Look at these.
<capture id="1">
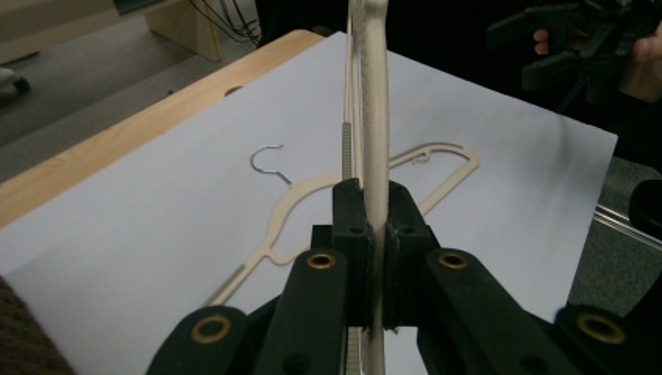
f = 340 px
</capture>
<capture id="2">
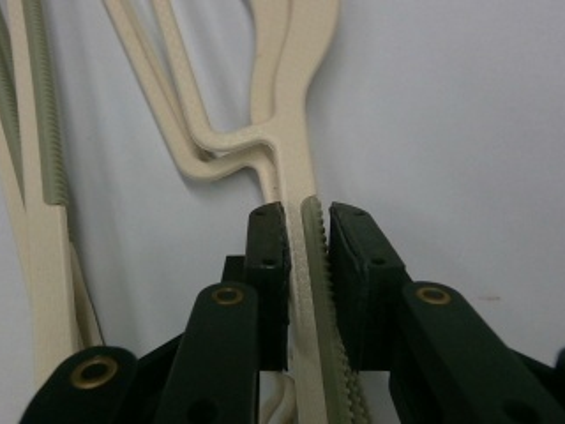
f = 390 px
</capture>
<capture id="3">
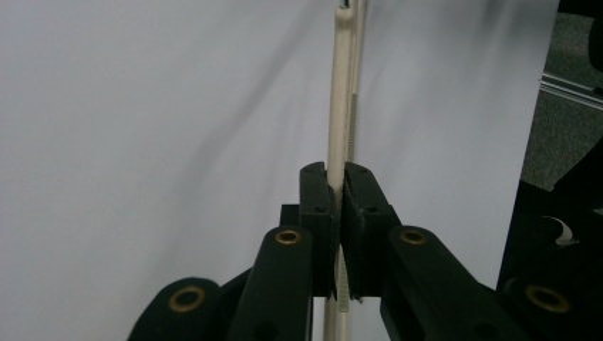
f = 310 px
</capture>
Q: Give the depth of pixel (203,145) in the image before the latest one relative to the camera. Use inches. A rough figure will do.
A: That's 4 inches.
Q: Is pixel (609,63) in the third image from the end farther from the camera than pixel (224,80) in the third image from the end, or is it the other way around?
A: pixel (224,80) in the third image from the end
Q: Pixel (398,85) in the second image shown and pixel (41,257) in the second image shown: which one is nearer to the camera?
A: Pixel (41,257) in the second image shown is closer to the camera.
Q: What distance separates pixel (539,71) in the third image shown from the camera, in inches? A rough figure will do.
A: Maybe 10 inches.
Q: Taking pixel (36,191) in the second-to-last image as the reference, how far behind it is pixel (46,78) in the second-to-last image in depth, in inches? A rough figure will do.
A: Estimated 1 inch.
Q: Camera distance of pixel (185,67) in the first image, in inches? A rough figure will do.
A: Close to 65 inches.
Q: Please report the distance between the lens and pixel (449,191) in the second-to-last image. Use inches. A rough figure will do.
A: Around 5 inches.
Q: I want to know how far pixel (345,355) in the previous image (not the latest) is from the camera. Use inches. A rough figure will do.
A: Its depth is about 3 inches.
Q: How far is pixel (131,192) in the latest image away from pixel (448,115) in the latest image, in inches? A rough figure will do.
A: I get 9 inches.
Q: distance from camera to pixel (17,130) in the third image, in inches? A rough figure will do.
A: Around 9 inches.
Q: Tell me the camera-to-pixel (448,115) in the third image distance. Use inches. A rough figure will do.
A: Pixel (448,115) in the third image sits about 9 inches away.
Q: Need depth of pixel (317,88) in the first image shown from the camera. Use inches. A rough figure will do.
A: Pixel (317,88) in the first image shown sits about 21 inches away.
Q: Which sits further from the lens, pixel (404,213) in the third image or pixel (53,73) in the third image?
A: Pixel (53,73) in the third image is further away.
